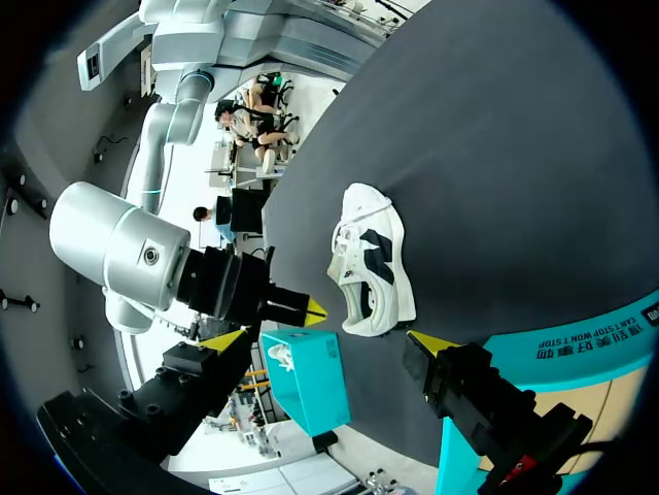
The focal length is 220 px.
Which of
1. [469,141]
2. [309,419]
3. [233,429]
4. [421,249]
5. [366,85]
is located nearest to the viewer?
[469,141]

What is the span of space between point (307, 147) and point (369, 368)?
0.705m

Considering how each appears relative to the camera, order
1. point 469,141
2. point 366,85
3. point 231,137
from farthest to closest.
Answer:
point 231,137 → point 366,85 → point 469,141

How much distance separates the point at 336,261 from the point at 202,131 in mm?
4562

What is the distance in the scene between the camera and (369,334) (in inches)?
12.84

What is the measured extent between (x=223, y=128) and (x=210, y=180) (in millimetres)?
1344

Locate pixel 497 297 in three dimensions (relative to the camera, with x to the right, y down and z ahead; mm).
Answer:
(230, 60, 223)

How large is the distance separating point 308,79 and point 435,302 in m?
3.375

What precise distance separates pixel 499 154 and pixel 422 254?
0.206 m

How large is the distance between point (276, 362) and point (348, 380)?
15.71 inches

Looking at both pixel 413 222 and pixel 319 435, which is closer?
pixel 413 222

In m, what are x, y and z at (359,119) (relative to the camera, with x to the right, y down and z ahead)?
(0.079, -0.323, 0.452)

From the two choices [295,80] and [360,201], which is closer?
[360,201]

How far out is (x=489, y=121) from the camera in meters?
0.203

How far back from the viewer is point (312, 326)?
70.2 centimetres

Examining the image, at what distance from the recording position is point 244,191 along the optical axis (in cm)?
210.6

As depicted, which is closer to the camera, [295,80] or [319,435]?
[319,435]

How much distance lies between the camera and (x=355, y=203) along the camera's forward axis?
0.393 meters

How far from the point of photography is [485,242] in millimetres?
240

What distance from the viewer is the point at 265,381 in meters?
2.641

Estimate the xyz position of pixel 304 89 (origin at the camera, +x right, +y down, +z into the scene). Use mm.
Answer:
(-342, -2417, 2544)

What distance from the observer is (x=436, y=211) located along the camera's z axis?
31.0 centimetres

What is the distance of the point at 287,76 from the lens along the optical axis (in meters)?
3.226
